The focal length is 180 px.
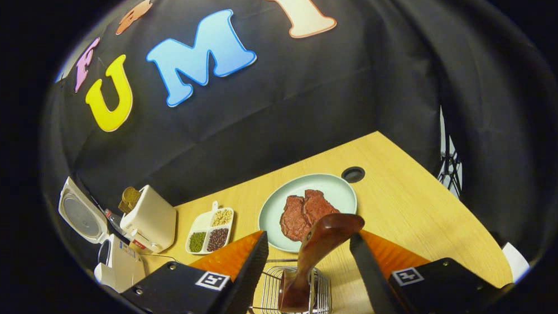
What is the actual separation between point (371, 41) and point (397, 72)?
5.84 inches

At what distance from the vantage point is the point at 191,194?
692 mm

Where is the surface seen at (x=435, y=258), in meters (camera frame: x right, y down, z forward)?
(0.207, 0.164, 0.134)

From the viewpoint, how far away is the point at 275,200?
0.401 m

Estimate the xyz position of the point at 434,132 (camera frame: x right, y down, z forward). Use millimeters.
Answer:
(545, -102, 456)

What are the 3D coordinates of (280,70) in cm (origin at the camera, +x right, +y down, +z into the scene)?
(-0.3, -30.9, 51.0)

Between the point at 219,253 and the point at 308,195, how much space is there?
27.4 cm

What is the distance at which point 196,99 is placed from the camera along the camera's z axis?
1.779 feet

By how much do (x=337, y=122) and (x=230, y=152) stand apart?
1.287ft

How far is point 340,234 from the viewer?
0.308 ft

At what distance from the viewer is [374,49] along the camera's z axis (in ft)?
1.398

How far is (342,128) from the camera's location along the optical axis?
58.2 cm

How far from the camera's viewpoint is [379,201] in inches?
11.03

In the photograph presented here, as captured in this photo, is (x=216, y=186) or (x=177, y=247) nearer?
(x=177, y=247)

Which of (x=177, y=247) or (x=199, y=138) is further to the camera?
(x=199, y=138)

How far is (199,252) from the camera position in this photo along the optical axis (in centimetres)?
34.7

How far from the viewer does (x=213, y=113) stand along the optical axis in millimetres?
567

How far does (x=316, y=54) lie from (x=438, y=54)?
1.261ft

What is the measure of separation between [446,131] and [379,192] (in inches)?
18.34

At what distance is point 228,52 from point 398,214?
26.25 inches

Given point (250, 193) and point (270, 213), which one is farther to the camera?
point (250, 193)

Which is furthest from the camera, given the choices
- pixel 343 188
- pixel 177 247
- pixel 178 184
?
pixel 178 184

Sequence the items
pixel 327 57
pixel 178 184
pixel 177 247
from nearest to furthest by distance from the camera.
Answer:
pixel 177 247 < pixel 327 57 < pixel 178 184
